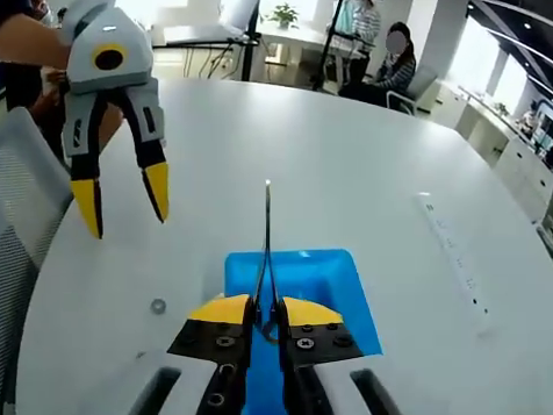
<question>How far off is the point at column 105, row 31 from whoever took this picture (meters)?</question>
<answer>It's 0.109 meters away.</answer>
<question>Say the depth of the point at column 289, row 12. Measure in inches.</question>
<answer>Around 88.6 inches.</answer>
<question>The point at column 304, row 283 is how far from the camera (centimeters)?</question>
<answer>That's 25.3 centimeters.</answer>
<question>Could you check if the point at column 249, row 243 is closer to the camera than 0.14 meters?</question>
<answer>No</answer>
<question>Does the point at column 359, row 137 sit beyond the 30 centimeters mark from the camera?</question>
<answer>Yes</answer>
